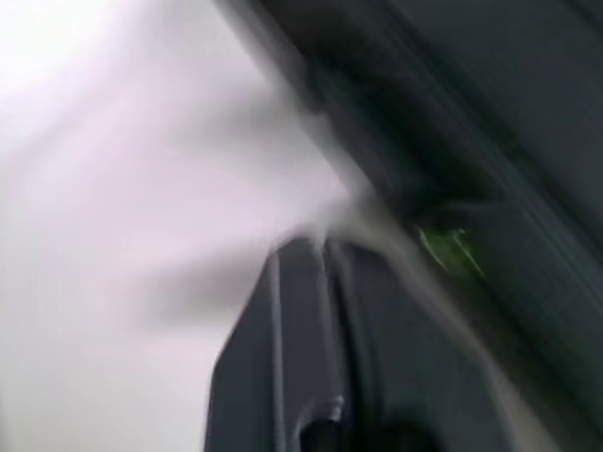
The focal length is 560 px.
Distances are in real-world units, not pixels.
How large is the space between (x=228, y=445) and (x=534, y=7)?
88 mm

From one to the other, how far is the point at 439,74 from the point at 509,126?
0.048 ft

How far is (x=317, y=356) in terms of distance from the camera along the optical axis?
0.064 meters

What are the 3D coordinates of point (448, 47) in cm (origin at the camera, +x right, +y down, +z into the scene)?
(2.5, -3.1, 9.9)

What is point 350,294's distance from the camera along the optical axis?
0.074 meters

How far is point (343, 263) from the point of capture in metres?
0.081

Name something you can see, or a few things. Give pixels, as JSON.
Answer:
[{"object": "case", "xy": [533, 88]}]

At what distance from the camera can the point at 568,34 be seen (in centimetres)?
9.8

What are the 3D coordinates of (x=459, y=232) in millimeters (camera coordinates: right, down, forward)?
(27, 1, 99)

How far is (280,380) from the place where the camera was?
62mm

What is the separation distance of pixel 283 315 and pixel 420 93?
5.0 cm

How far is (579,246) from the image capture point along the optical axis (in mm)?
88

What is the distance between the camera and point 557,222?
0.289ft

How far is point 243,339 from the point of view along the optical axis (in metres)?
0.067
